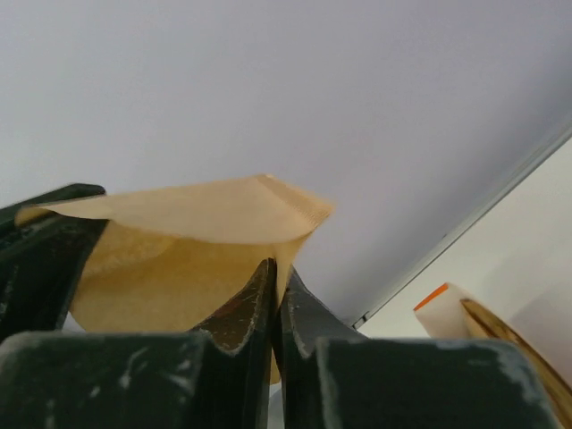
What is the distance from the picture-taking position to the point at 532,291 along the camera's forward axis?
41.6 centimetres

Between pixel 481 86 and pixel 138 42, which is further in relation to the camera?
pixel 481 86

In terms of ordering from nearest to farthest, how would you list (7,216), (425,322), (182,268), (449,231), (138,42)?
(7,216) < (182,268) < (425,322) < (138,42) < (449,231)

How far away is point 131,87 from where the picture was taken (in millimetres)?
445

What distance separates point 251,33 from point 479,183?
1.396 feet

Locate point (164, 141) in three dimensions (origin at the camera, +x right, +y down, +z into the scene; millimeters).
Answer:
(-170, -106, 487)

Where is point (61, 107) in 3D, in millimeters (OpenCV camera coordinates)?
(-289, -141, 446)

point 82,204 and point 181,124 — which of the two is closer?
point 82,204

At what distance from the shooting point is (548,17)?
45.1 cm

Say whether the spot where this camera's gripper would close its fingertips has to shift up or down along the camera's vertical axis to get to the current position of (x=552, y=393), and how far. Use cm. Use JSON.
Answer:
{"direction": "down", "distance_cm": 13.5}

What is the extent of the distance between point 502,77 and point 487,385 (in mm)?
578

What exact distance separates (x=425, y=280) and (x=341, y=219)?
164 mm

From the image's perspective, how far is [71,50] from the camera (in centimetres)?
41.4

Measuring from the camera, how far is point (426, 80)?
0.480 meters

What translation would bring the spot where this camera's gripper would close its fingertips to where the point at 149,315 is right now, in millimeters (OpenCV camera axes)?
(-57, 23, 6)

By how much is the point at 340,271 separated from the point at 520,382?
0.629 m

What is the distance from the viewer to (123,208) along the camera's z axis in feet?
0.408

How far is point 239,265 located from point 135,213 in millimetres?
50

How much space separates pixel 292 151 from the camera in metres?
0.517

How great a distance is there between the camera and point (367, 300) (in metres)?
0.682

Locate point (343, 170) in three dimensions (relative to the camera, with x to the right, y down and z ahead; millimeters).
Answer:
(89, -73, 541)

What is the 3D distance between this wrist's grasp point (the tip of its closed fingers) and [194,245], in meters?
0.038

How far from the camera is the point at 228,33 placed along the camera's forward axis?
0.426m

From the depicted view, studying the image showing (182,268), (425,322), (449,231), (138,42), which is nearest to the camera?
(182,268)

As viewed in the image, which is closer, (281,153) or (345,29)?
(345,29)

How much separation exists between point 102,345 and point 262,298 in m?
0.067

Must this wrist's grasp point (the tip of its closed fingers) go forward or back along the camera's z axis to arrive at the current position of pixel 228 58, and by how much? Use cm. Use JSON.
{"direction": "forward", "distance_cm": 29.3}
